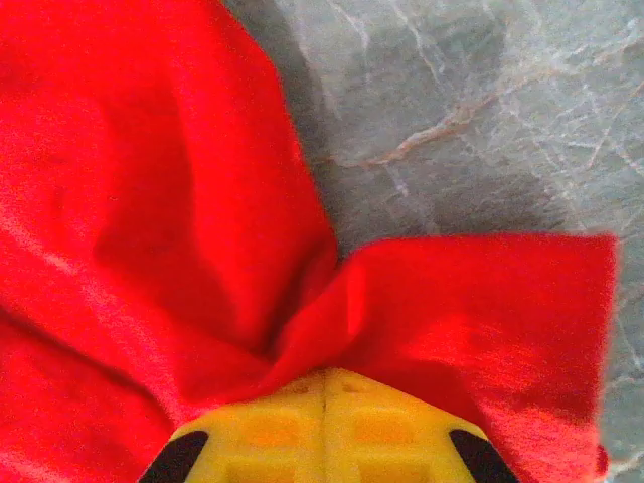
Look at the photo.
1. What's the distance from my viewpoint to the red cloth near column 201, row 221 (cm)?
~8.7 cm
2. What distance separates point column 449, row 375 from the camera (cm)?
~8.3 cm
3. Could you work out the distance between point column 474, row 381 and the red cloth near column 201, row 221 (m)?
~0.068 m
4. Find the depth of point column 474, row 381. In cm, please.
~8.3 cm
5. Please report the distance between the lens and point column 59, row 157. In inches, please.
~3.5 in
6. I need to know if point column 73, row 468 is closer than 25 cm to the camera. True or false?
true
